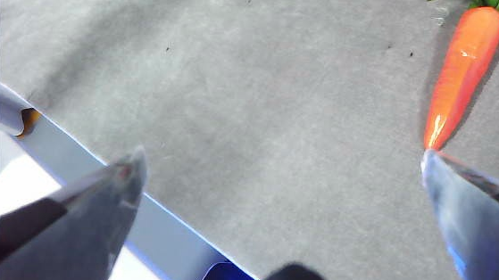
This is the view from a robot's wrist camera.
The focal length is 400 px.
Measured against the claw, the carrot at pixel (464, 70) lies right.
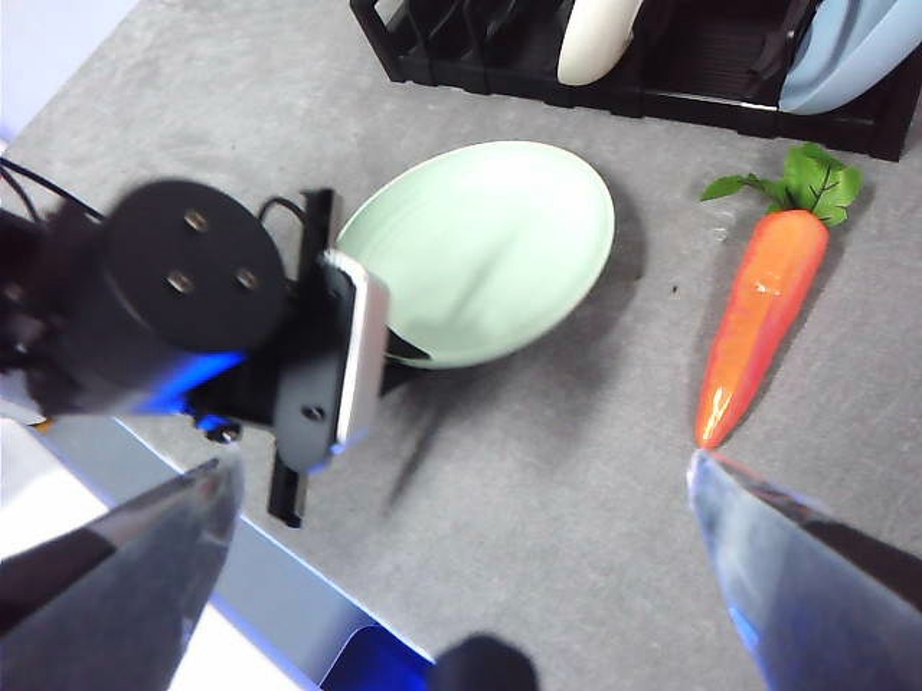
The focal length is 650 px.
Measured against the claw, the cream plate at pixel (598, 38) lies right.
